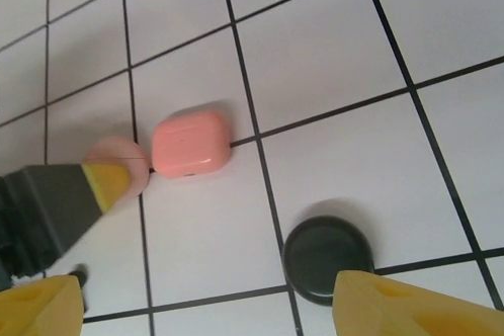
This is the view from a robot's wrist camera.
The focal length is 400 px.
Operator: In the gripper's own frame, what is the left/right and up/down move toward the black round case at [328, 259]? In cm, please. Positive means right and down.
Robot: (7.0, 8.1)
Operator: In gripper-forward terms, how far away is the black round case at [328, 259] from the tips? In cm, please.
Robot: 10.1
